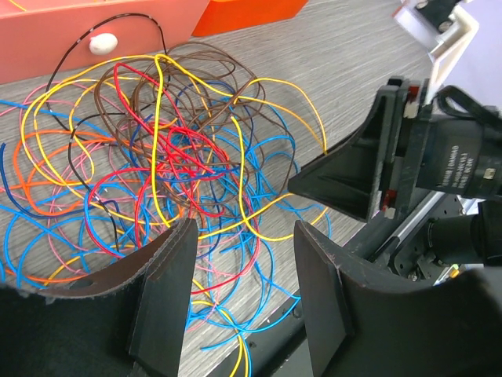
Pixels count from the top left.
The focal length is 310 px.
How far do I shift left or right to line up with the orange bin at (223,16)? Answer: Left by 0.022 meters.
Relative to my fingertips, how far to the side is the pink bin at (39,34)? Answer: Left by 0.135 meters.
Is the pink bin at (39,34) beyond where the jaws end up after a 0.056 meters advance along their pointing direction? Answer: Yes.
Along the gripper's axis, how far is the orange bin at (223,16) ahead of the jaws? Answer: Roughly 0.247 meters.
